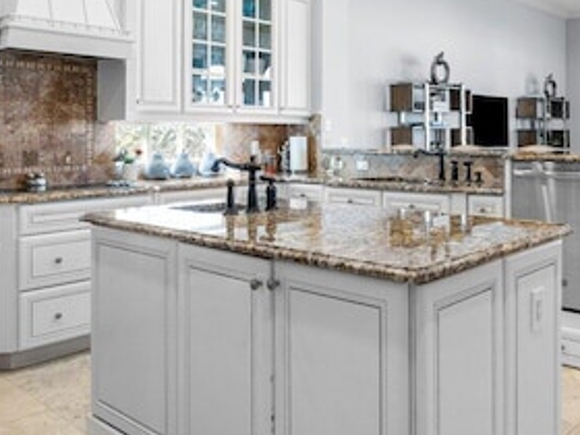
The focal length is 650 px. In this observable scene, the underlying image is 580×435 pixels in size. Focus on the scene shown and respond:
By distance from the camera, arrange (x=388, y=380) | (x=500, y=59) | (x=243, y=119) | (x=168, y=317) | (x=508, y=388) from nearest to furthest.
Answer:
(x=388, y=380) → (x=508, y=388) → (x=168, y=317) → (x=243, y=119) → (x=500, y=59)

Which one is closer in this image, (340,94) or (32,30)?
(32,30)

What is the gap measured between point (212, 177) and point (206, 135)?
0.44 metres

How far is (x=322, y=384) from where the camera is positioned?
1.80 m

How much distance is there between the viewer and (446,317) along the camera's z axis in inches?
66.0

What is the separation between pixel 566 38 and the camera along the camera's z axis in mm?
9540

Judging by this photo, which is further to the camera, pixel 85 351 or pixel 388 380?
pixel 85 351

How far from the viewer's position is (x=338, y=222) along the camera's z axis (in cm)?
234

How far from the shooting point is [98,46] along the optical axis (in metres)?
3.81

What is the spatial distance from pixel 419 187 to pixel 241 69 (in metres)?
1.66

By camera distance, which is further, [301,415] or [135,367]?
[135,367]

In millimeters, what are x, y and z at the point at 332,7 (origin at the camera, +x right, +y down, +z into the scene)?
(352, -1733, 5175)

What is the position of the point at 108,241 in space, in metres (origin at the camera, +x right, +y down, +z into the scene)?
(-0.68, 0.08, 2.56)

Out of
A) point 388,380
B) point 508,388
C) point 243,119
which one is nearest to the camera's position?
point 388,380

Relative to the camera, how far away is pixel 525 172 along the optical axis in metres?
3.53

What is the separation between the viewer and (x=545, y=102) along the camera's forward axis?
878cm

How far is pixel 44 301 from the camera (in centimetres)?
365

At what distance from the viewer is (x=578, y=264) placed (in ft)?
11.2

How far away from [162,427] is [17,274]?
1.55 metres

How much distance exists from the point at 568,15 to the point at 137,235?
9.03 m

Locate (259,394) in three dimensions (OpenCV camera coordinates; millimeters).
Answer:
(-79, 499, 1976)

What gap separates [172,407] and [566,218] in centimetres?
225

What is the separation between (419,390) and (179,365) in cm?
94
